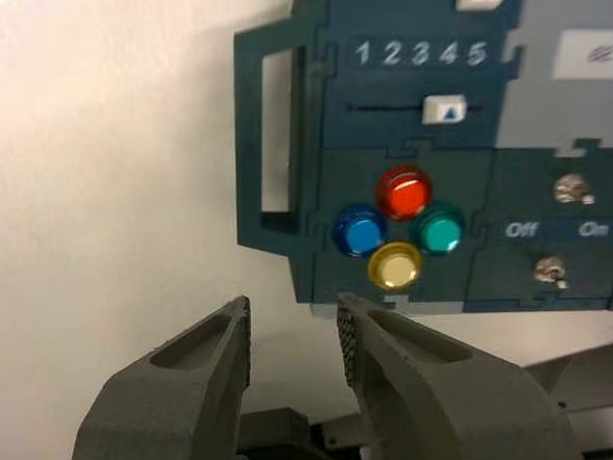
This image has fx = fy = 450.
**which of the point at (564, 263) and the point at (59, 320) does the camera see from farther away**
the point at (59, 320)

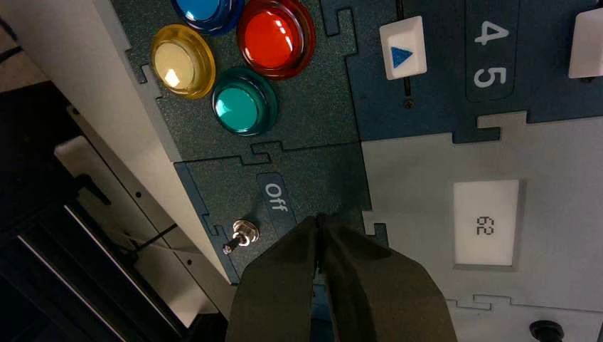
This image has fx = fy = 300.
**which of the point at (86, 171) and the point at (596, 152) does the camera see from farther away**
the point at (86, 171)

